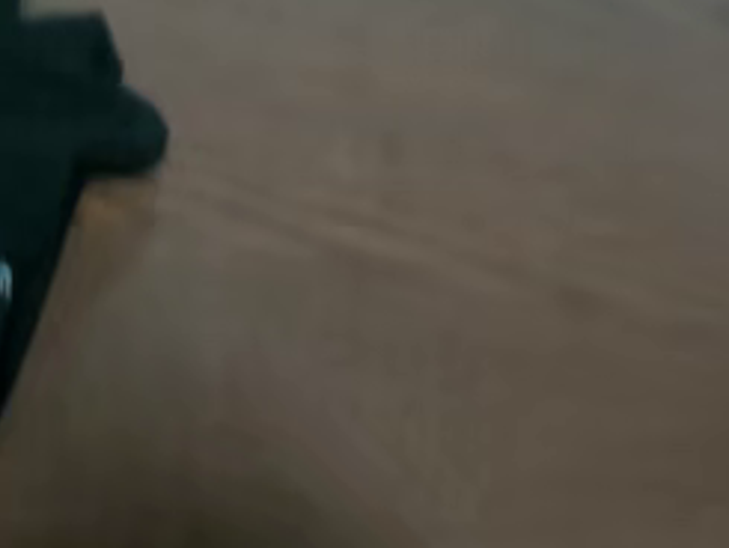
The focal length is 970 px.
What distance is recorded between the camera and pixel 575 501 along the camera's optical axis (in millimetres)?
314

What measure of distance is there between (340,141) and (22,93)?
13.3 centimetres

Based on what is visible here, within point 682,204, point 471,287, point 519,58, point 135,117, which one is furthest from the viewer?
point 519,58

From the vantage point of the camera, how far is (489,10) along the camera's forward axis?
0.496 meters

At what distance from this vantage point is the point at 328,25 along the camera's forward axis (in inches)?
17.79

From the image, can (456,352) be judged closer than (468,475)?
No

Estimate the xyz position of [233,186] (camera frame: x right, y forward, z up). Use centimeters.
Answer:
(-5.0, 36.6, 3.4)

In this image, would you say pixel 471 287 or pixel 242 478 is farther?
pixel 471 287

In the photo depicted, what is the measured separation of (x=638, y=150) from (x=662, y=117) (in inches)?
1.39

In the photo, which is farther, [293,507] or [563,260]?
[563,260]

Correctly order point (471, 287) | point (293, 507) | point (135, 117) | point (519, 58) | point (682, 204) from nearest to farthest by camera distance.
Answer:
point (293, 507) → point (135, 117) → point (471, 287) → point (682, 204) → point (519, 58)

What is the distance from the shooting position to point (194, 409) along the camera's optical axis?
0.979 feet

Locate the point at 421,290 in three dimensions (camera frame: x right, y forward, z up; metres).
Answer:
(0.020, 0.356, -0.005)

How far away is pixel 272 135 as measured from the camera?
1.281ft

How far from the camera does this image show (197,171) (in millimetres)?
366

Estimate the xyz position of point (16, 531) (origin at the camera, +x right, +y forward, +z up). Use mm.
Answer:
(-94, 260, -69)

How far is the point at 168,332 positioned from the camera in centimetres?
31.4

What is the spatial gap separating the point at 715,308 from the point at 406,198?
129 mm

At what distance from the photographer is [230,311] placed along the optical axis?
0.327 metres

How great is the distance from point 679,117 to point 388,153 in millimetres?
162

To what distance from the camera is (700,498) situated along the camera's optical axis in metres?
0.328

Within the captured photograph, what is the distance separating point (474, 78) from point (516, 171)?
62mm

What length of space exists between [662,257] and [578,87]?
0.109 metres
